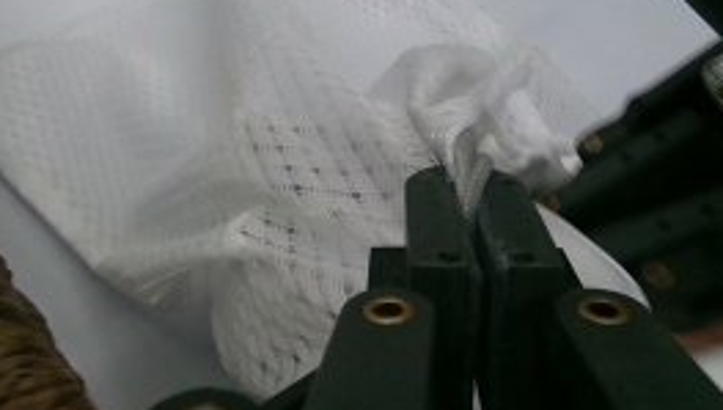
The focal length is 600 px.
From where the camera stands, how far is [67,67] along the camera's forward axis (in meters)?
0.307

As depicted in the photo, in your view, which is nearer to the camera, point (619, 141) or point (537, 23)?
point (619, 141)

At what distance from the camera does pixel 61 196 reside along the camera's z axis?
0.833 feet

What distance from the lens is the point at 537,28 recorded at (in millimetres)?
338

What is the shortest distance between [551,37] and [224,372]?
9.93 inches

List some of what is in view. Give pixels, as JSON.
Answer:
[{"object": "fabric", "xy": [474, 122]}]

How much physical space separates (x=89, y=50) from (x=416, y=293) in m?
0.295

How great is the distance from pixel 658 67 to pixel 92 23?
313mm

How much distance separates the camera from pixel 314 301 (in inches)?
5.35

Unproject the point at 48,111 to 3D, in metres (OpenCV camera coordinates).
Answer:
(-0.146, -0.044, 0.286)

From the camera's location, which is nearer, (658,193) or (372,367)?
(372,367)

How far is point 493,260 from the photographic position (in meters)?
0.080

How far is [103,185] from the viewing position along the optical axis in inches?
10.14

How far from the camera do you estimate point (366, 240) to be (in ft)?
0.461

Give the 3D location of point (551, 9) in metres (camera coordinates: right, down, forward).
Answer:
(0.116, -0.119, 0.352)

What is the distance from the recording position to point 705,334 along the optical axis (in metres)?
0.149

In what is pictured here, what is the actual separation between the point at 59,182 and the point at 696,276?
241 millimetres

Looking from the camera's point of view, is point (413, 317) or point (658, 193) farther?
point (658, 193)
